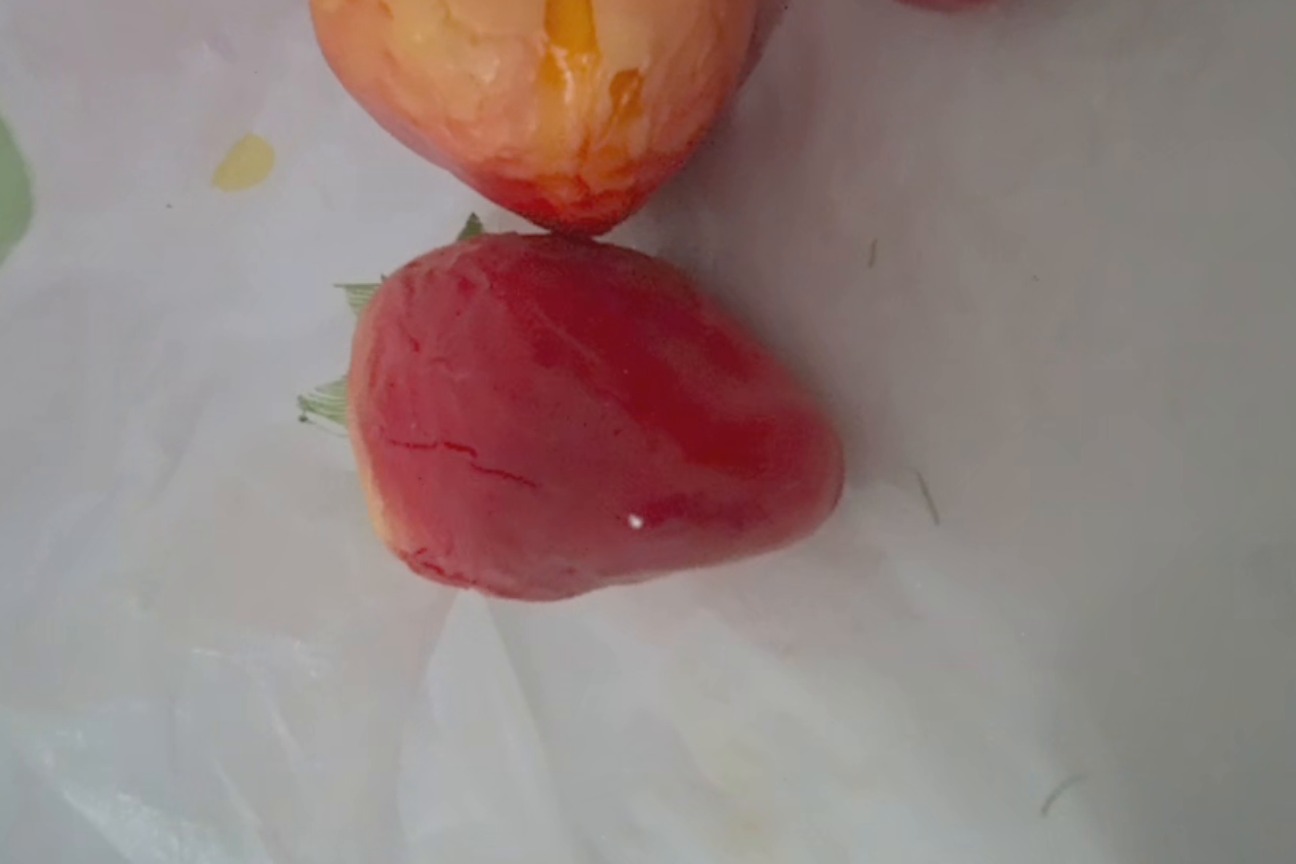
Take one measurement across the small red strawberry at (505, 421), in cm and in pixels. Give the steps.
Physical size ≈ 5.2 cm
Endpoints: (353, 456), (780, 358)
Size in the image = √((780 − 353)² + (456 − 358)²) = 438 px
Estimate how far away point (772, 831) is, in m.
0.148
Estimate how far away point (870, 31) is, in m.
0.127
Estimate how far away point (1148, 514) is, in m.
0.103
